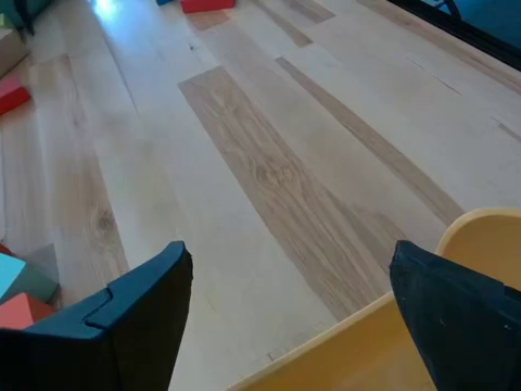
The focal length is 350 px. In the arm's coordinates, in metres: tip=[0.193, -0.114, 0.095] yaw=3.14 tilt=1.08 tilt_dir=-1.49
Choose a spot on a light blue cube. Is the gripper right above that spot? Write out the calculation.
Light blue cube: at (5, 277)
Where the gripper would land: (305, 354)
Gap right in the picture ≈ -0.160 m
Gap up in the picture ≈ 0.036 m
Picture right, in the arm's axes = (cos(yaw), sin(yaw)) = (cos(3.14), sin(3.14)) = (-1.000, 0.002)
Picture up, in the arm's axes = (-sin(yaw), cos(yaw)) = (-0.002, -1.000)
Move = gap right × picture right + gap up × picture up = -0.160 × (-1.000, 0.002) + 0.036 × (-0.002, -1.000) = (0.160, -0.036) m
Goal = tip + move = (0.193, -0.114) + (0.160, -0.036) = (0.353, -0.150) m
Length of the move = √(0.160² + (-0.036)²) = 0.164 m
Lined up (within 0.02 m)? 0.164 ≥ 0.02, so no
